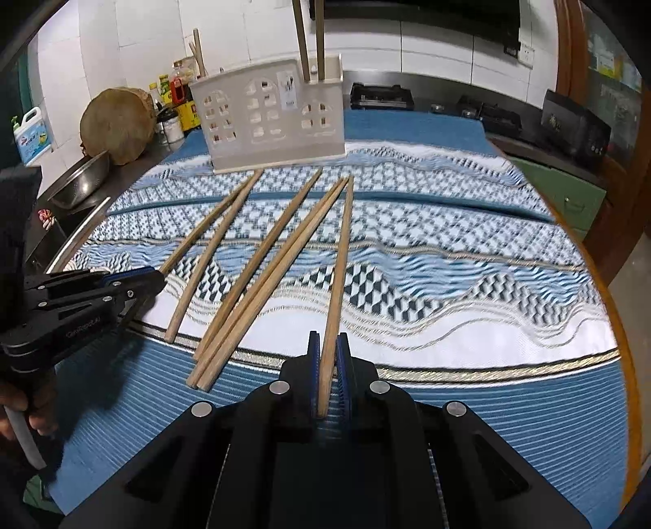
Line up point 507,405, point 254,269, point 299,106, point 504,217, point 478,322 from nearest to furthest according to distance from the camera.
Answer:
1. point 507,405
2. point 478,322
3. point 254,269
4. point 504,217
5. point 299,106

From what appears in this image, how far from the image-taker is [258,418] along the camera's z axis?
65mm

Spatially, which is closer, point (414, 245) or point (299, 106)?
point (414, 245)

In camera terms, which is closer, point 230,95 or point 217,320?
point 217,320

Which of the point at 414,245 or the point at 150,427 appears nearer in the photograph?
the point at 150,427

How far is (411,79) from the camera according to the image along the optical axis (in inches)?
30.20

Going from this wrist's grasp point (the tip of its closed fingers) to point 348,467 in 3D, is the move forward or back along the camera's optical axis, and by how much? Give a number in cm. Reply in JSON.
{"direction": "back", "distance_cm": 3.2}

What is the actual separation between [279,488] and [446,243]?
207 millimetres

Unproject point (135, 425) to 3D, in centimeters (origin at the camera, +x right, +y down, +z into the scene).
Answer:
(-12.5, 9.9, 10.8)

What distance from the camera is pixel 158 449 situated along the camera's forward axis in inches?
1.76

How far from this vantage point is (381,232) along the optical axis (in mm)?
202

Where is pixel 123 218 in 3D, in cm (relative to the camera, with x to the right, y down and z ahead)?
(-30.6, -8.9, 28.2)

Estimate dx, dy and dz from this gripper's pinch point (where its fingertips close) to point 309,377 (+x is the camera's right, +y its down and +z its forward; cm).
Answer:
(-0.7, 0.1, -4.1)

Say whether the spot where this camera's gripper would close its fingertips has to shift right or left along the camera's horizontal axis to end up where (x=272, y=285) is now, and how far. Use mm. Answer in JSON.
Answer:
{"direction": "left", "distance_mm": 37}

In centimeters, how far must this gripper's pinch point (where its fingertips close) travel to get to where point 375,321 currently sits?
3.8

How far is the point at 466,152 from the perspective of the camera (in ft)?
1.03

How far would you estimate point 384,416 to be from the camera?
0.221 feet

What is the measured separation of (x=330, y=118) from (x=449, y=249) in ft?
0.69

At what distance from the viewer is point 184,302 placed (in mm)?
170

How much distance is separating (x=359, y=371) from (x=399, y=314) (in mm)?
71

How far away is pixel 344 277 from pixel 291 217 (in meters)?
0.09

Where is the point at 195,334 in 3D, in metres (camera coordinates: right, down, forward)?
(-0.089, 0.040, 0.154)

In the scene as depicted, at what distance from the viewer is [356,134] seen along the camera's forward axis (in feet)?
1.21

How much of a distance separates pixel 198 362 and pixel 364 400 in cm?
10.9

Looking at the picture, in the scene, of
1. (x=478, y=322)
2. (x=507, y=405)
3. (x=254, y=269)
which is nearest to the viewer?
(x=507, y=405)

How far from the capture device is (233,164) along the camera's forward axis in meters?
0.31

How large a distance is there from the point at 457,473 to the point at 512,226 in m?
0.24
